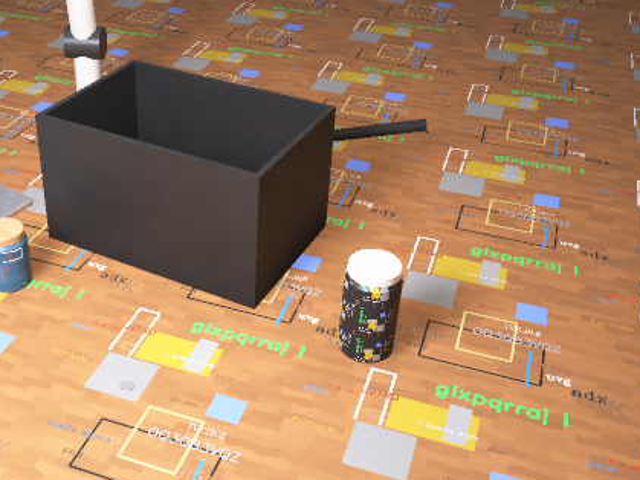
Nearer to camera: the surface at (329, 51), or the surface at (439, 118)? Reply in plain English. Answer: The nearer to the camera, of the surface at (329, 51) and the surface at (439, 118), is the surface at (439, 118).
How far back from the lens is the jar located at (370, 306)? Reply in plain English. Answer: Looking through the camera, the jar located at (370, 306) is about 111cm away.
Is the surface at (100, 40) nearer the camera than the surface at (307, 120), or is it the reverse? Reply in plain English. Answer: The nearer to the camera, of the surface at (100, 40) and the surface at (307, 120), is the surface at (307, 120).
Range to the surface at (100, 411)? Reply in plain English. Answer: Measured from the camera, the surface at (100, 411) is 105cm away.
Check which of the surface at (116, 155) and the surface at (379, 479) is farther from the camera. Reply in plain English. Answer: Between the surface at (116, 155) and the surface at (379, 479), the greater distance from the camera belongs to the surface at (116, 155).
